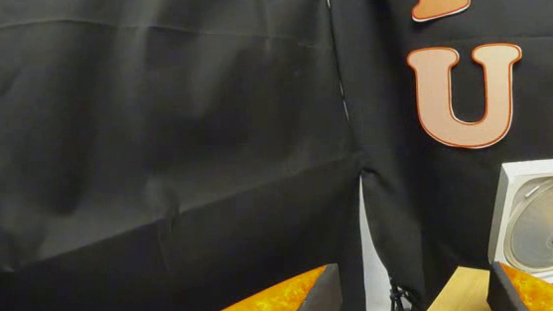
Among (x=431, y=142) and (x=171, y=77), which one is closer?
(x=171, y=77)

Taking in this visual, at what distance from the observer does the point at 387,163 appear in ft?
3.207

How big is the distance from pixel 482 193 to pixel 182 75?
83.1cm

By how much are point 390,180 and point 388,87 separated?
344mm

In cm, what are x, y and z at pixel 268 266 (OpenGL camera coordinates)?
(-3.9, -30.7, -75.5)

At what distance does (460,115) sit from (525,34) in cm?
30.3

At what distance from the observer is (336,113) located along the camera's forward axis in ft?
3.214

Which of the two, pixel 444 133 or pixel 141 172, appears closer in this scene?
pixel 141 172

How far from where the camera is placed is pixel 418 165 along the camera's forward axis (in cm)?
92.1

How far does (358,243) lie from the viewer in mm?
1055

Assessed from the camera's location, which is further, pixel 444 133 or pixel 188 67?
pixel 444 133

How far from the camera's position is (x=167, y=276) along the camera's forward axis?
58.3 centimetres

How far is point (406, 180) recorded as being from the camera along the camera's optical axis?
971 mm

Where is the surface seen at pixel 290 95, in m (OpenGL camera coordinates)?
(0.033, 0.180, -0.853)

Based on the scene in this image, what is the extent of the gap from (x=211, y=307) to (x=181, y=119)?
0.450 meters

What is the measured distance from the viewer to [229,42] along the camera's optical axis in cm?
72.6

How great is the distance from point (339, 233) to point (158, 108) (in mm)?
669

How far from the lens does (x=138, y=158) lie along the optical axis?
0.581 metres

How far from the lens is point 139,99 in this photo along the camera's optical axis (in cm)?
58.5

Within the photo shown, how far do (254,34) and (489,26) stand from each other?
601mm

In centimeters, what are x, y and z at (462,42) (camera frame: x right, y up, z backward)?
(44.9, 33.6, -65.6)
